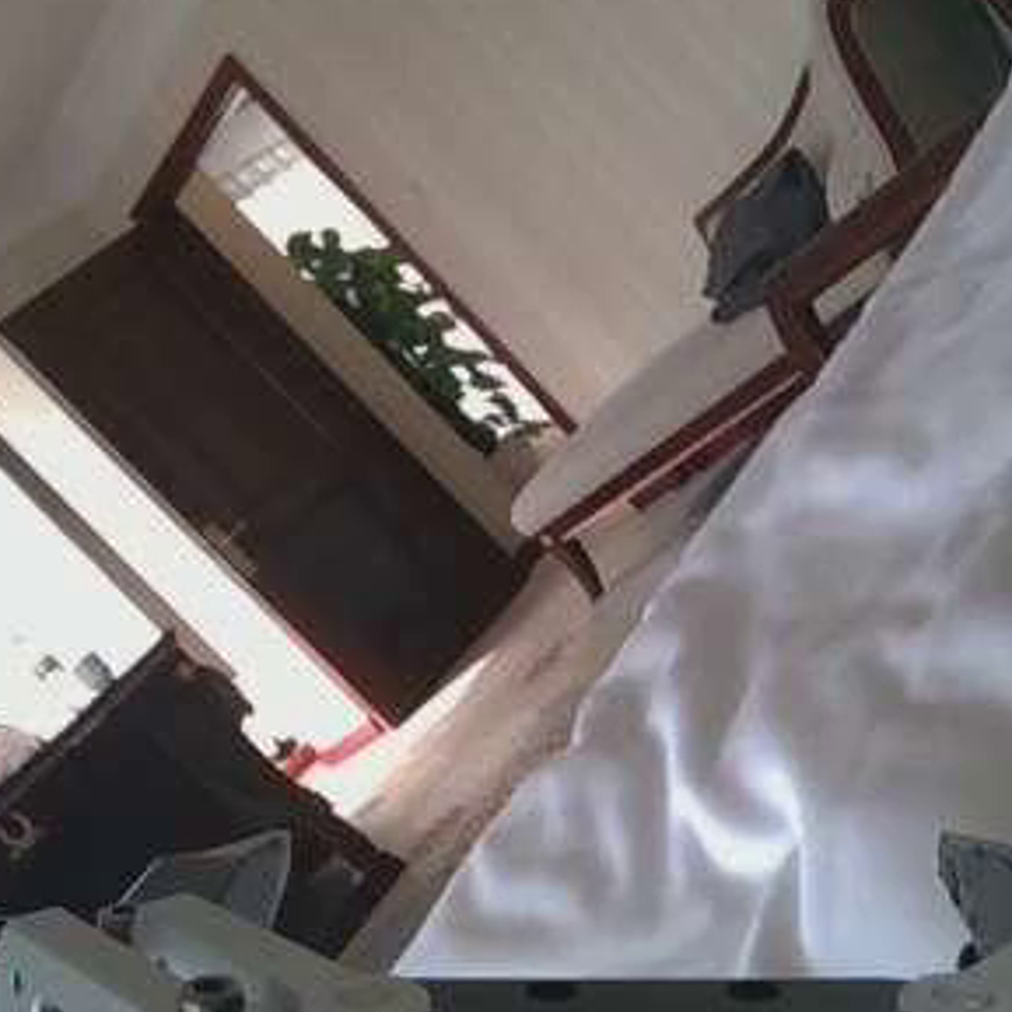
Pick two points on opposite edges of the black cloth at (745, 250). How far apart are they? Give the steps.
Real size ≈ 40.8 cm
Opposite edges: (708, 295), (814, 170)
Size in pixels = √((814 − 708)² + (295 − 170)²) = 164 px
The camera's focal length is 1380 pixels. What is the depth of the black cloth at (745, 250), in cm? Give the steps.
Distance from the camera = focal length × real size / size in pixels = 1380 × 40.8 / 164 = 343.3 cm
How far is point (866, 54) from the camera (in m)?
2.805
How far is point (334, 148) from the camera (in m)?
4.486
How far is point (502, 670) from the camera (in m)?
4.411
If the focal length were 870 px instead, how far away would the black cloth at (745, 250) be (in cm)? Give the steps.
Distance from the camera = focal length × real size / size in pixels = 870 × 40.8 / 164 = 216.4 cm
